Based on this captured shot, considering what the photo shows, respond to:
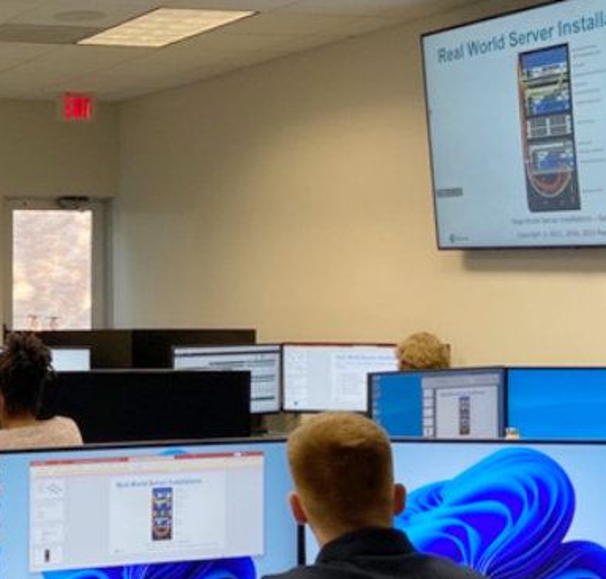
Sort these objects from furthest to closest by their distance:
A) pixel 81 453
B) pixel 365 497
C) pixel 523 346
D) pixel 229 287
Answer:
pixel 229 287 > pixel 523 346 > pixel 81 453 > pixel 365 497

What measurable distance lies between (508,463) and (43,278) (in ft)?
27.1

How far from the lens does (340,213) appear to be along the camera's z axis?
806 centimetres

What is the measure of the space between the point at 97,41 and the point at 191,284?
235cm

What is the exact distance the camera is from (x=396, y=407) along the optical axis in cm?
470

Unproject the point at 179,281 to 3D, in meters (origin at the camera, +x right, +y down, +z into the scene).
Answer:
(-0.86, -0.05, 9.96)

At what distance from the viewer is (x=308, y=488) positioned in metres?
2.03

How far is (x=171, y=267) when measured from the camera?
33.1ft

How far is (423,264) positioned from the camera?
734 centimetres

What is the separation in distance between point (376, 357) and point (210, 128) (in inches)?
129

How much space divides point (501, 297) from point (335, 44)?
6.55 feet

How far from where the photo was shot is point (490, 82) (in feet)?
21.2

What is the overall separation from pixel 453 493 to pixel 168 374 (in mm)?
1576

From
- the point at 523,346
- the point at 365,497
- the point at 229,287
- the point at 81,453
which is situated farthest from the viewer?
the point at 229,287

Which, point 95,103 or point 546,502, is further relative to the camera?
point 95,103

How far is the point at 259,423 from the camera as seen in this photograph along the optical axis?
6939 millimetres

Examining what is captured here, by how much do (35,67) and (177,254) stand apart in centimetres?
182

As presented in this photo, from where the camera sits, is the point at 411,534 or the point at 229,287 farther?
the point at 229,287

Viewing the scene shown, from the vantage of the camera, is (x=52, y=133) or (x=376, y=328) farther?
(x=52, y=133)

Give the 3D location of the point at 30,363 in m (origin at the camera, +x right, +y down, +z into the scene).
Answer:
(-0.67, 0.18, 3.53)

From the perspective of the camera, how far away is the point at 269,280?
348 inches

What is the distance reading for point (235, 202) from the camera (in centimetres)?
918

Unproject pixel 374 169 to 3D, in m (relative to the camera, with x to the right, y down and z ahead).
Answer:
(0.38, -0.64, 7.72)
